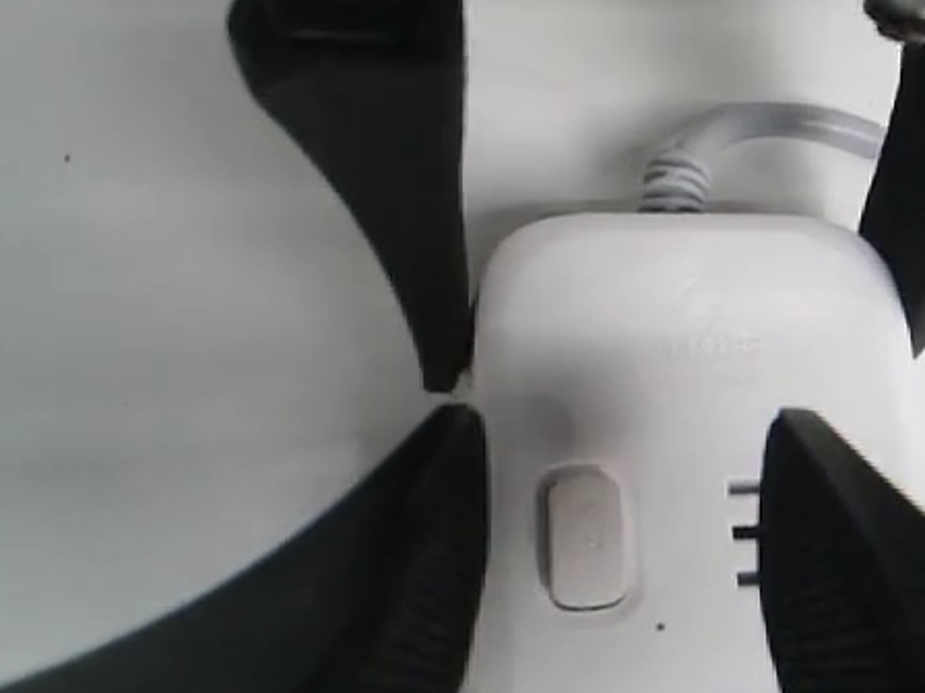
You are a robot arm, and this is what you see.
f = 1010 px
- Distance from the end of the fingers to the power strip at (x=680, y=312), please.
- 4.4 cm
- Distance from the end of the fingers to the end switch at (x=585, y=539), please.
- 2.4 cm
